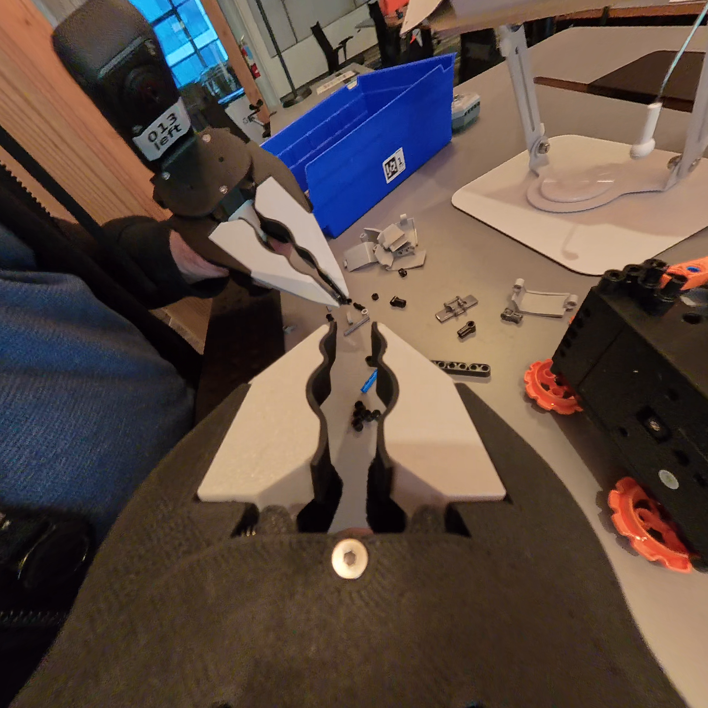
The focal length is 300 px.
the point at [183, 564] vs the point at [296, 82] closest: The point at [183, 564]
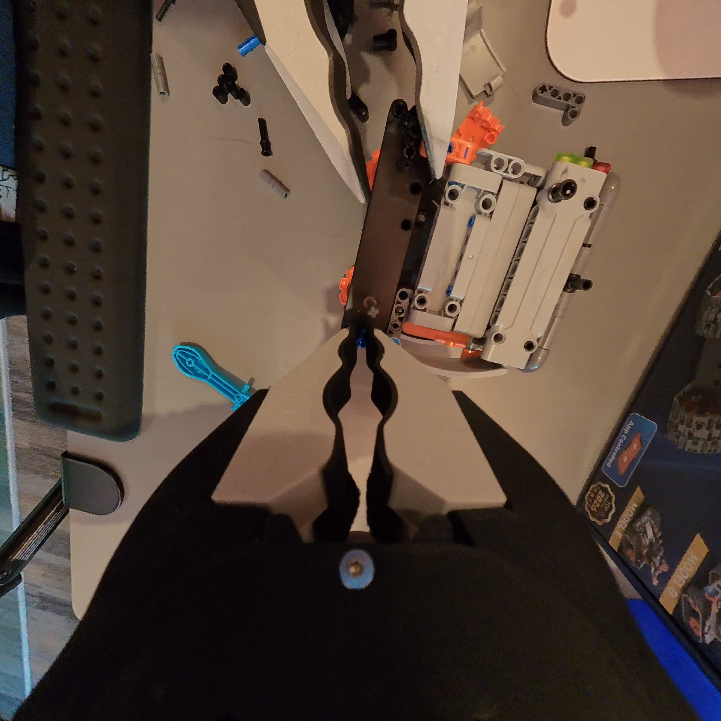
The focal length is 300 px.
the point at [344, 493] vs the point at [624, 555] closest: The point at [624, 555]
